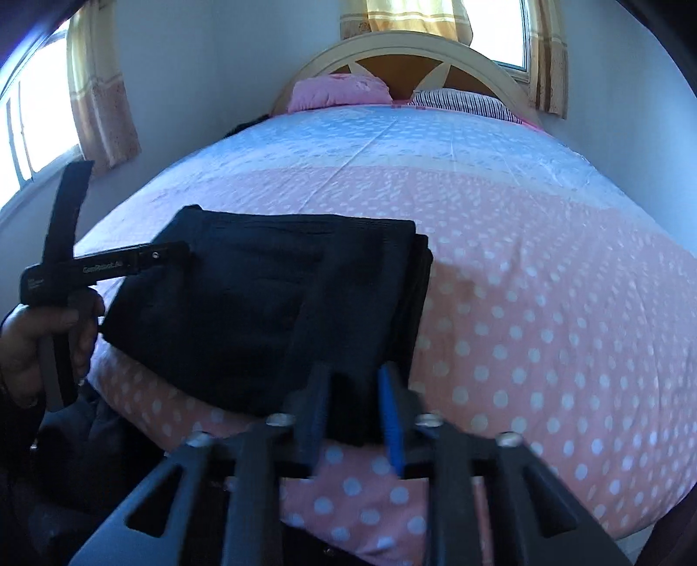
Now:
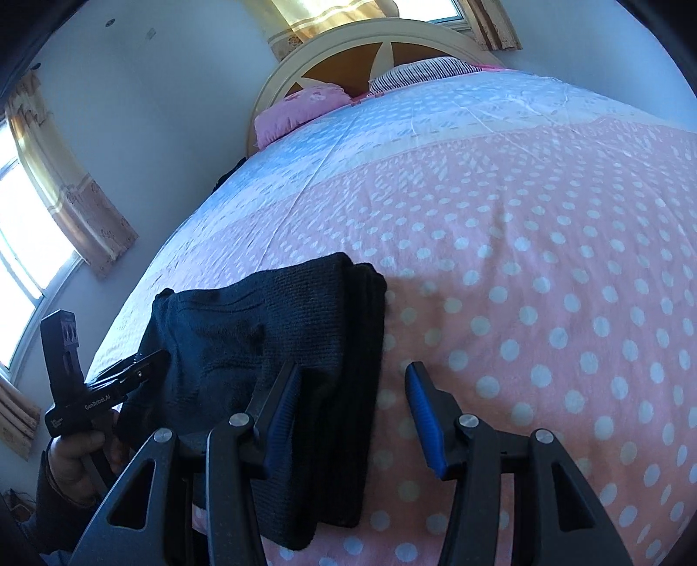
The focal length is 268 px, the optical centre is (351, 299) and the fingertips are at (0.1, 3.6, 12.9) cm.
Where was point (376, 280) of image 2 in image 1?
[428, 253]
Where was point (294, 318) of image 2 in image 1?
[358, 255]
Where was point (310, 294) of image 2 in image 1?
[383, 241]
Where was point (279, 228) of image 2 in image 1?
[318, 191]
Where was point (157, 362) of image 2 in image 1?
[177, 253]
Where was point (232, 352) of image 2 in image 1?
[282, 268]
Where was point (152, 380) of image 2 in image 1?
[166, 271]
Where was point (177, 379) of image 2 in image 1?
[198, 280]
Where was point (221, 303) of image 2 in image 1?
[277, 226]
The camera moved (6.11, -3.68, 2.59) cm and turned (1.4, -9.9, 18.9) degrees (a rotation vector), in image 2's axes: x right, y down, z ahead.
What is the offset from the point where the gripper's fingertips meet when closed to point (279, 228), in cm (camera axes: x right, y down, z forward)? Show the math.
Same point in image 1: (318, 191)
Lens distortion: small
With the camera's turn undone = (318, 191) rotated by (-1.4, 9.9, -18.9) degrees = (332, 209)
Shift in x = 332 - 279 = 53 px
Pixels from centre = 332 - 351 = -19 px
Depth = (focal length × move right - pixels from centre × move ahead) / shift = (268 × 6.11 - (-19) × 2.59) / 53 = (1637.48 - (-49.21)) / 53 = 1686.69 / 53 = 31.8 cm
Right of the camera ≈ -9.0 cm
Down from the camera ≈ -8.8 cm
Offset = (right, down, depth) - fingertips = (-9.0, -8.8, 31.8) - (0.1, 3.6, 12.9) = (-9.1, -12.4, 18.9) cm
If I closed now, would that point be between the fingertips? no
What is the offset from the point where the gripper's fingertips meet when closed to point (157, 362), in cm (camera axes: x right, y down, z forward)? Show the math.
Same point in image 1: (177, 253)
Lens distortion: too large to triangulate
Depth by eye ≈ 19.6 cm
Right of the camera ≈ -18.1 cm
Down from the camera ≈ 5.8 cm
Offset = (right, down, depth) - fingertips = (-18.1, 5.8, 19.6) - (0.1, 3.6, 12.9) = (-18.2, 2.2, 6.7) cm
If I closed now, would that point be between the fingertips? no
